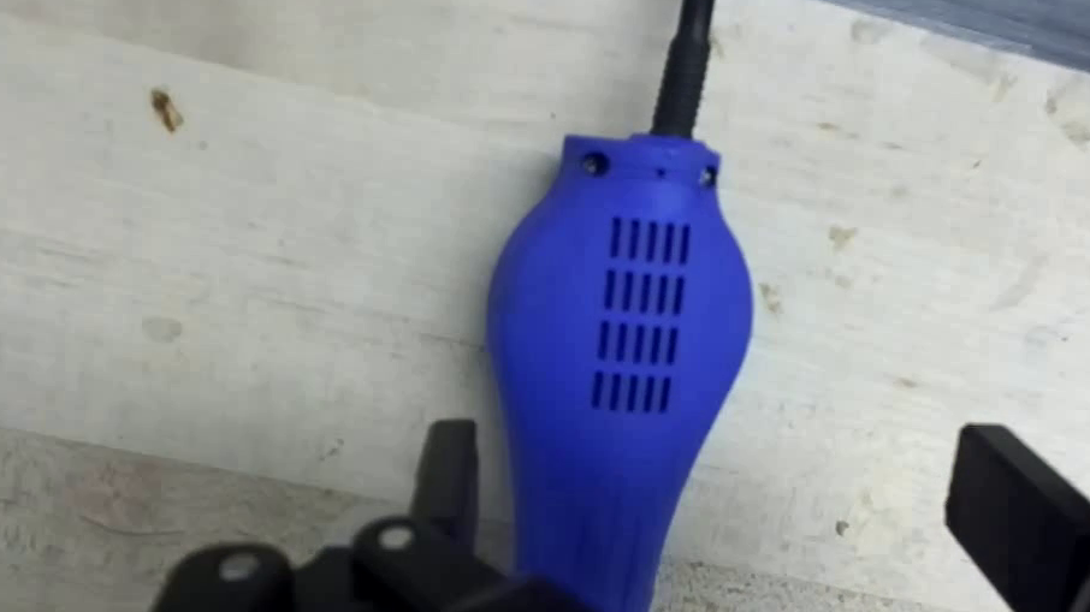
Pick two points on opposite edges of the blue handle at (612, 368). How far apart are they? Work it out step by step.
Physical span ≈ 5.1 cm
Opposite edges: (487, 322), (719, 407)
Span in pixels = √((719 - 487)² + (407 - 322)²) = 247 px
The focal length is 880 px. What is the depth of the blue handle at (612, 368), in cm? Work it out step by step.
Depth = focal length · physical span / span in pixels = 880 · 5.1 / 247 = 18.2 cm
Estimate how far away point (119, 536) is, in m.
0.214
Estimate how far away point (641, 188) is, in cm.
16.7
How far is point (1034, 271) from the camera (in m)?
0.212
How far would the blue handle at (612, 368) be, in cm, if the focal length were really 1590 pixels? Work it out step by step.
Depth = focal length · physical span / span in pixels = 1590 · 5.1 / 247 = 32.8 cm
